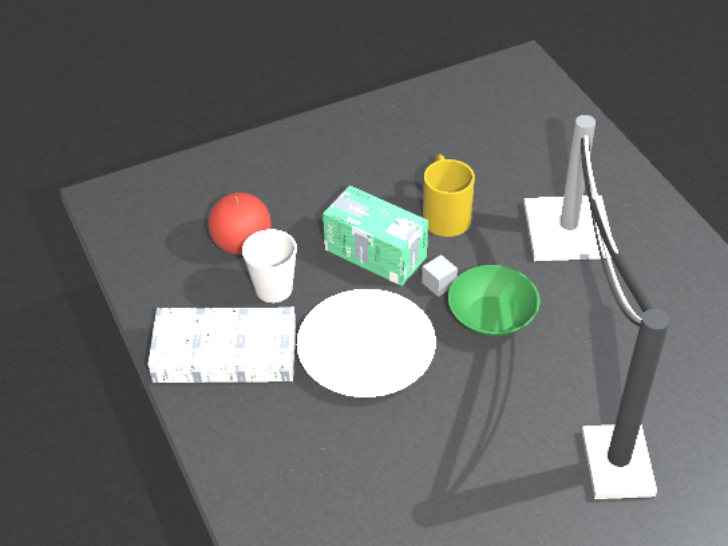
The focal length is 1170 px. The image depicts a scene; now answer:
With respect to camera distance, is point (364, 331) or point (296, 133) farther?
point (296, 133)

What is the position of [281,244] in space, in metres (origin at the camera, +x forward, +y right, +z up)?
(1.491, -0.105, 0.037)

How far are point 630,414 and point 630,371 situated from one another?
6.4 centimetres

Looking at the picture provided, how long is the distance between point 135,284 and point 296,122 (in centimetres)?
37.5

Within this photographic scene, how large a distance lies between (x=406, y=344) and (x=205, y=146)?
471 mm

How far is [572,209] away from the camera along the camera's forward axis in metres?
1.530

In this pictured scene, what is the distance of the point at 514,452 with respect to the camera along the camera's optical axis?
1340 millimetres

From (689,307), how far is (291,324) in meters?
0.509

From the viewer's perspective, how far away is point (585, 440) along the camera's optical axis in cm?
133.4

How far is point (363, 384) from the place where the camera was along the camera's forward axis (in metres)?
1.397

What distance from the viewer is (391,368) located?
4.661 ft

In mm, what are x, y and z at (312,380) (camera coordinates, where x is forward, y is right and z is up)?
(1416, -63, -131)

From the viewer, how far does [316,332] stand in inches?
57.16

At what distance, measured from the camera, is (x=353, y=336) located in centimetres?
145.6

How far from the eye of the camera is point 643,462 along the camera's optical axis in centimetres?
131.1

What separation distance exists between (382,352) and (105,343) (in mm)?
1347

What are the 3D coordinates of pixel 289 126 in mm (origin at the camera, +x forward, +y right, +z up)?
(1732, -110, 216)

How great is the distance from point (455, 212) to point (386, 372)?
0.837ft

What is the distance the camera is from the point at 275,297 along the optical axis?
4.894 ft
